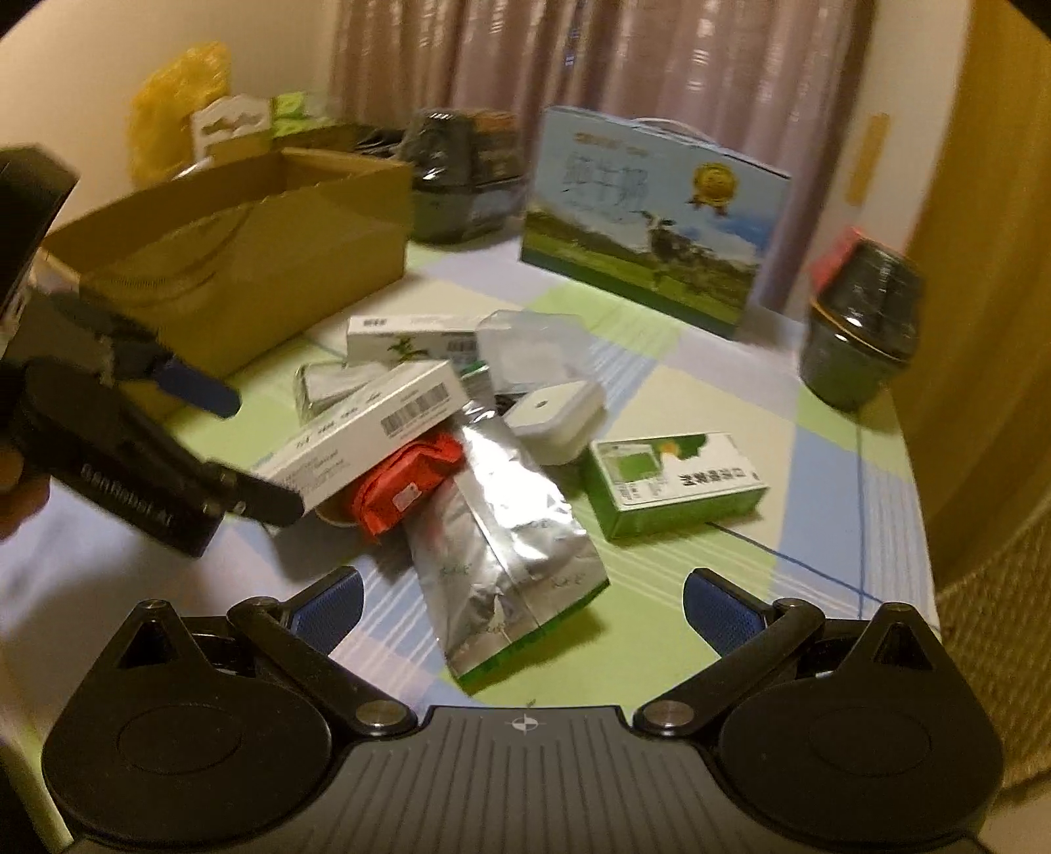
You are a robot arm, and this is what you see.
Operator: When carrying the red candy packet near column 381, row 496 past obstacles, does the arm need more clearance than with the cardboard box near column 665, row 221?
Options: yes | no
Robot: no
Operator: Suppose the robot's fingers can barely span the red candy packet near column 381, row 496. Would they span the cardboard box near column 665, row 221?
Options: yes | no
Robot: no
